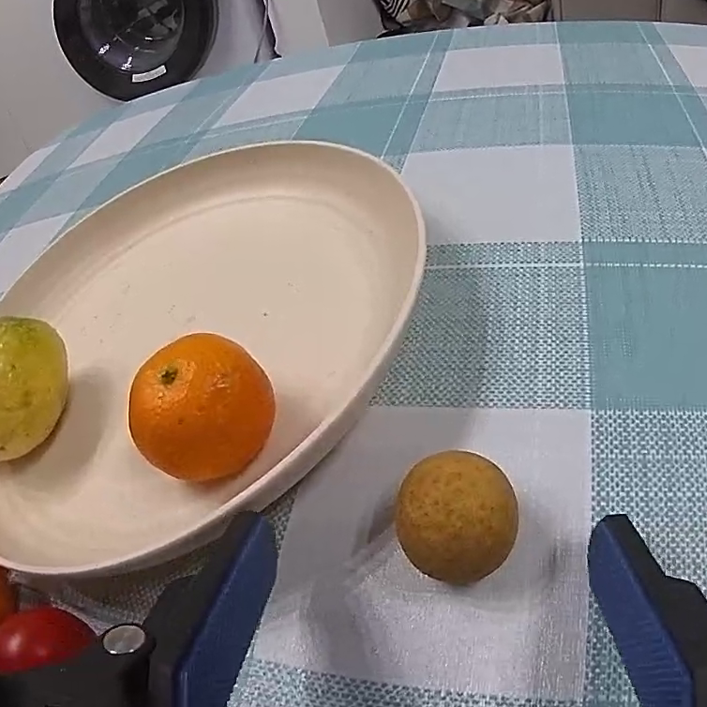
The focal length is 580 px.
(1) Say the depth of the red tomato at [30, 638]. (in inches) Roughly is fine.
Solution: 4 in.
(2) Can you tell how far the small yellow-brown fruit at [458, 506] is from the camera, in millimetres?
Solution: 115 mm.
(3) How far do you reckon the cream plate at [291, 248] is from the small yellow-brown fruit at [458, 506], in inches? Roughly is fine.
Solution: 6 in.
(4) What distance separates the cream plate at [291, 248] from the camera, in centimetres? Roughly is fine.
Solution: 22 cm.
